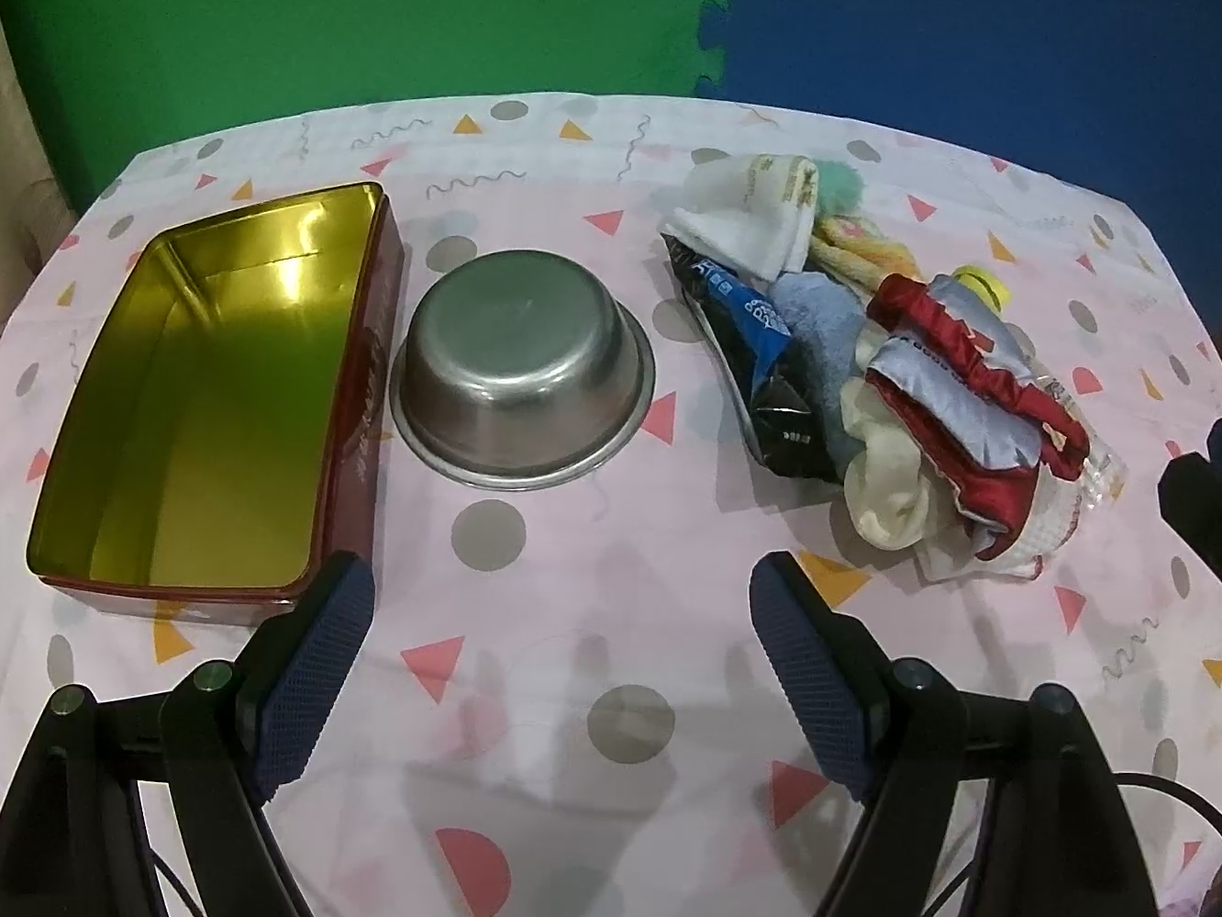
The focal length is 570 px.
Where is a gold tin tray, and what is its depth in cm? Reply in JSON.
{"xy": [216, 448], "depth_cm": 25.8}
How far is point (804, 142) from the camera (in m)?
0.384
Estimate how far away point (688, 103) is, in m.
0.418
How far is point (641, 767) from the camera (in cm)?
17.3
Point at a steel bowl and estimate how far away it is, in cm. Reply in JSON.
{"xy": [521, 377], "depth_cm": 22.5}
